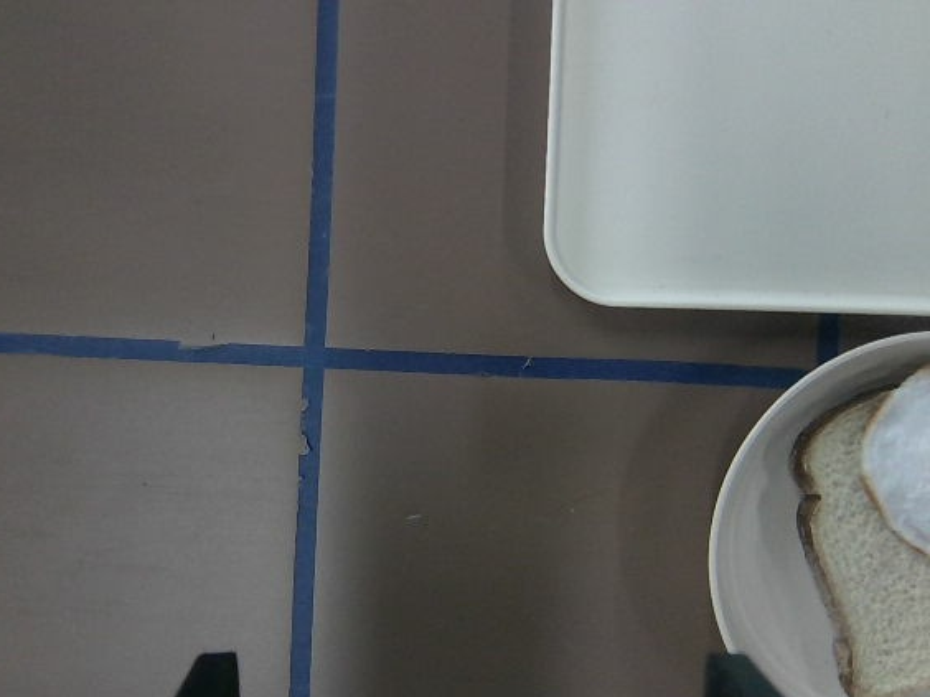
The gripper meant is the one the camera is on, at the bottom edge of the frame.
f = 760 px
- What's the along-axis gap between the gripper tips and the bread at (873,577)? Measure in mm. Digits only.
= 180
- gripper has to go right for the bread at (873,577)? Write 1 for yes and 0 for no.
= 1
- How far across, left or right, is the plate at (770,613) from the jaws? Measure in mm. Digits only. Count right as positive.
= 156
